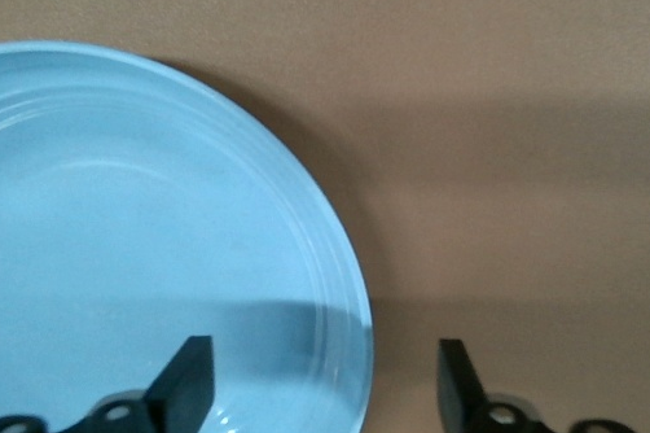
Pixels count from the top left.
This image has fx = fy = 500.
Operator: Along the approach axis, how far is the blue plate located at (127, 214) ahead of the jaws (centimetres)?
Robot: 1.9
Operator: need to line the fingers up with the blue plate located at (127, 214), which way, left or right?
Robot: left
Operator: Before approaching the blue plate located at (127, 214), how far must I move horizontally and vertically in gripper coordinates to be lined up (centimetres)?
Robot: 7.2 left, then 4.5 up
